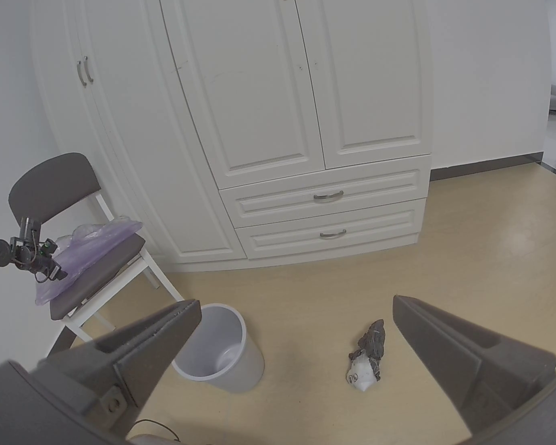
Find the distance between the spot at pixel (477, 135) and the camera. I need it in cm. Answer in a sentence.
Looking through the camera, the spot at pixel (477, 135) is about 99.8 cm away.
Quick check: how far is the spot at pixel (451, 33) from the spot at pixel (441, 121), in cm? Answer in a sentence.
The spot at pixel (451, 33) and the spot at pixel (441, 121) are 56.6 cm apart.
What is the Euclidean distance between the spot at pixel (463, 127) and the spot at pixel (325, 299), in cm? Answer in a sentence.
The real-world distance between the spot at pixel (463, 127) and the spot at pixel (325, 299) is approximately 141.0 cm.
